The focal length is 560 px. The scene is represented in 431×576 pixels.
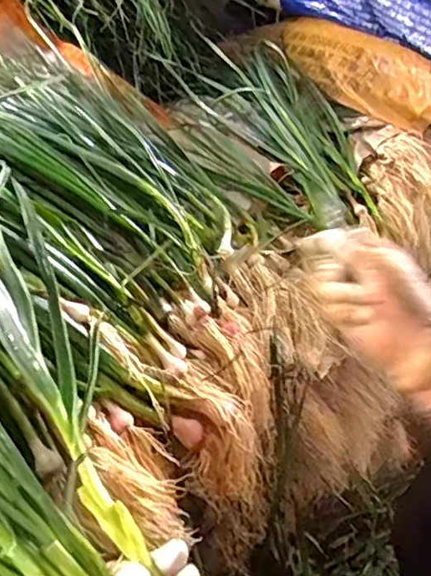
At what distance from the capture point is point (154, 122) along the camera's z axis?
866mm

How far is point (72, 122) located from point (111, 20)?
1.022ft

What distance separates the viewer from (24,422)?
0.45m

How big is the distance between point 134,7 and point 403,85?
1.630ft

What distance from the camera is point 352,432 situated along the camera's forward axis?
0.70 m

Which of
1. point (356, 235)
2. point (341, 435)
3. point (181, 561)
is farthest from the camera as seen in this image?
point (341, 435)

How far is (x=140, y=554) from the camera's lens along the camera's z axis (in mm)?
328

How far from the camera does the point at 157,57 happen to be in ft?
3.21

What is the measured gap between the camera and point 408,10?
2.930 ft

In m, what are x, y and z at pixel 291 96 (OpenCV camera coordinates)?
(0.133, -0.334, 0.943)

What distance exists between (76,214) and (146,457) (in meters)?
0.27

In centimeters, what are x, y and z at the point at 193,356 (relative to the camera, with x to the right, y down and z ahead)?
(-2.0, 6.4, 53.3)

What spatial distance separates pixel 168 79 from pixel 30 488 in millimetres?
812

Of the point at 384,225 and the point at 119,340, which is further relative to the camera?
the point at 384,225

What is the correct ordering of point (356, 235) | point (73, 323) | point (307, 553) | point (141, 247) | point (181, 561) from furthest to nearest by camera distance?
point (307, 553), point (141, 247), point (73, 323), point (356, 235), point (181, 561)

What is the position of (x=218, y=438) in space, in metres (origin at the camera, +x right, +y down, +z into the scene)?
(0.003, 0.133, 0.510)

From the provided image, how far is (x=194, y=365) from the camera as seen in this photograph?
52.2 centimetres

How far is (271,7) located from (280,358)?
84.3 cm

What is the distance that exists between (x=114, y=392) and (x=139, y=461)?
0.06 metres

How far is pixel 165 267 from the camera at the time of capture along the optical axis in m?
0.58

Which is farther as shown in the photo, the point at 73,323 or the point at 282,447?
the point at 282,447

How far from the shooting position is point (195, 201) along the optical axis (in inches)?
27.97

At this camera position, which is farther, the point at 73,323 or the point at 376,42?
the point at 376,42
